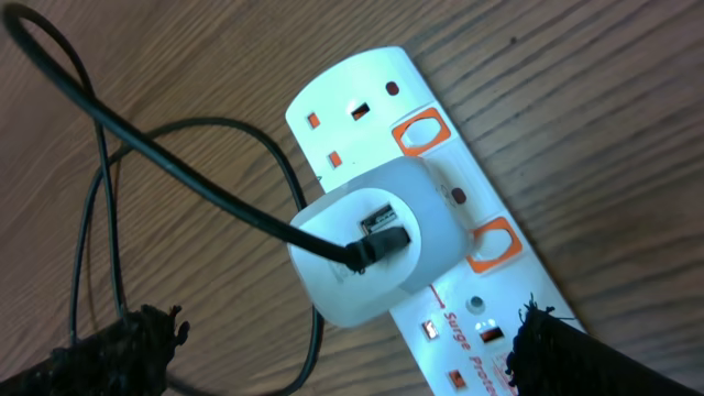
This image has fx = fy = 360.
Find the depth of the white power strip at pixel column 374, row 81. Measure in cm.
about 16.0cm
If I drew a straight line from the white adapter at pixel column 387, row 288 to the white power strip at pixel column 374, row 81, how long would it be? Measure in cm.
about 9.1cm
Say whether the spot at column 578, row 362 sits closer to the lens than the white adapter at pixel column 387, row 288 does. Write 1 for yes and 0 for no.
1
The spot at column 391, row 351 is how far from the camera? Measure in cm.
about 18.8cm
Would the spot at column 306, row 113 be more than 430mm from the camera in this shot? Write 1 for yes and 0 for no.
0
